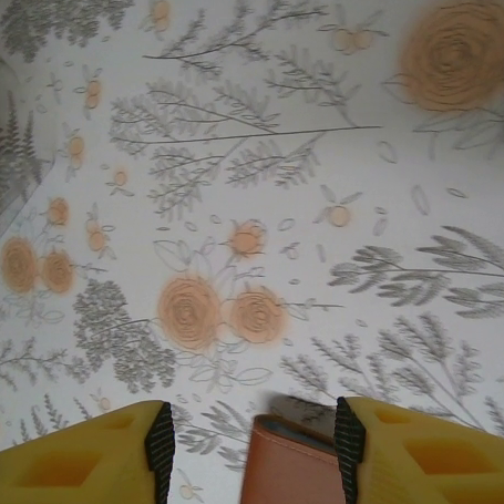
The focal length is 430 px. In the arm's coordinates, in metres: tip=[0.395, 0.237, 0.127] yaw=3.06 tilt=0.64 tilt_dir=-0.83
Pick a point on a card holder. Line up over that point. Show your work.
Card holder: pixel (290, 480)
Going straight down, the gripper lands at: (372, 327)
Gap right in the picture ≈ -0.033 m
Gap up in the picture ≈ -0.071 m
Picture right, in the arm's axes = (cos(yaw), sin(yaw)) = (cos(3.06), sin(3.06)) = (-0.997, 0.082)
Picture up, in the arm's axes = (-sin(yaw), cos(yaw)) = (-0.082, -0.997)
Move = gap right * picture right + gap up * picture up = -0.033 * (-0.997, 0.082) + (-0.071) * (-0.082, -0.997) = (0.039, 0.068) m
Target = tip + move = (0.395, 0.237) + (0.039, 0.068) = (0.434, 0.305) m
Length of the move = sqrt(0.039^2 + 0.068^2) = 0.078 m
Already lined up (within 0.02 m)? 0.078 >= 0.02, so no
